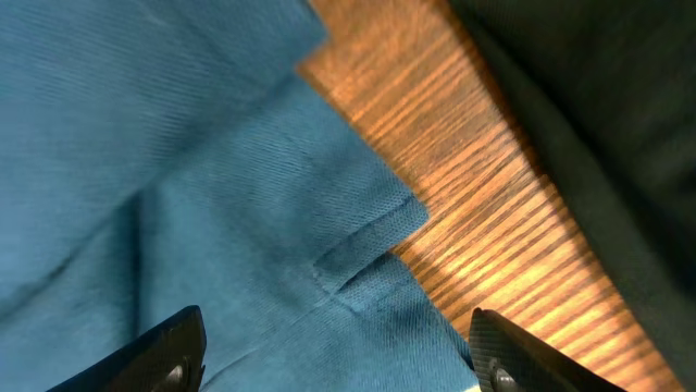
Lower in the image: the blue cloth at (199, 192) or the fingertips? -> the fingertips
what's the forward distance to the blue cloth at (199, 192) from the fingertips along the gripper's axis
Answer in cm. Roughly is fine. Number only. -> 4
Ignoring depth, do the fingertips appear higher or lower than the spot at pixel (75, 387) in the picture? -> higher
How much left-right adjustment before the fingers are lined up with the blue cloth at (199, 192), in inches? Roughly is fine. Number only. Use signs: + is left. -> +2
